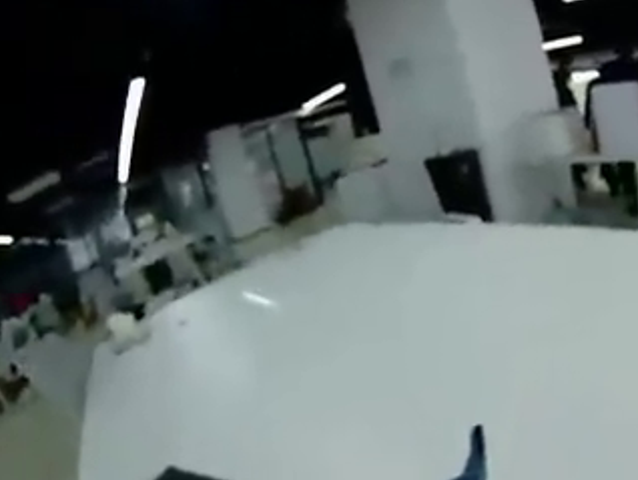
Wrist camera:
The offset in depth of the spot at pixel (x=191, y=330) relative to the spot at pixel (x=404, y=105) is -6.2 ft.
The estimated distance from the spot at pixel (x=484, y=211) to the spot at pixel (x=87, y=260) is 17.1 ft.
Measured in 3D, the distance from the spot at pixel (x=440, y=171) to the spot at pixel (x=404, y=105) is 4.0 ft.
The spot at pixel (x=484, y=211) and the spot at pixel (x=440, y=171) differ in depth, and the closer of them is the spot at pixel (x=440, y=171).
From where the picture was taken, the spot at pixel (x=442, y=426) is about 1.4 ft away.
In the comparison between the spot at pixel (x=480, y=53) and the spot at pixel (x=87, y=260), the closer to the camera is the spot at pixel (x=480, y=53).
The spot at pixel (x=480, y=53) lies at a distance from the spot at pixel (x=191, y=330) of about 8.1 ft.
